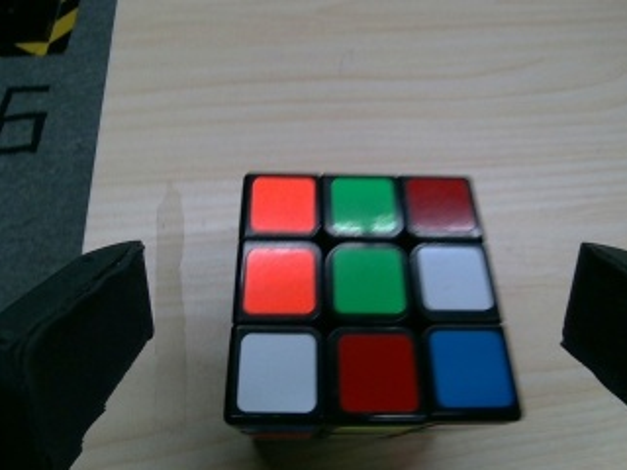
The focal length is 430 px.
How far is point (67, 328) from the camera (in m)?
0.064
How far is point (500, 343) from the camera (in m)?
0.085
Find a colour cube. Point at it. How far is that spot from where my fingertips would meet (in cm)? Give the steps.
Where the fingertips would meet: pixel (355, 263), depth ≈ 11.4 cm
Colour cube: pixel (369, 355), depth ≈ 8.3 cm
Forward = object depth - fingertip depth = 8.3 - 11.4 = -3.1 cm
Right of the fingertips ≈ 0.0 cm
Down from the fingertips ≈ 1.6 cm
Distance = sqrt(forward^2 + right^2 + down^2) = sqrt((-3.1)^2 + 0.0^2 + 1.6^2) = 3.5 cm
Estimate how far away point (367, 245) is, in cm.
9.4
